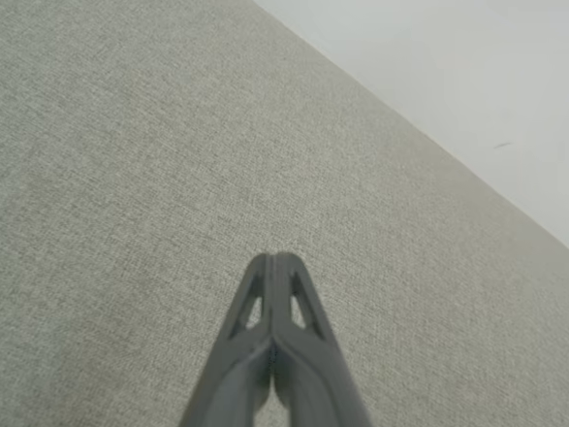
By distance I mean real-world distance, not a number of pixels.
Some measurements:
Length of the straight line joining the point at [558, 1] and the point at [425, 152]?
approx. 28.4 centimeters
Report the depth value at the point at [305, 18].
approx. 57.3 centimeters
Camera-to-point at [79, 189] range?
approx. 18.0 centimeters
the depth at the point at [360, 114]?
approx. 37.3 centimeters
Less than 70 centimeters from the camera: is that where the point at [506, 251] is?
yes
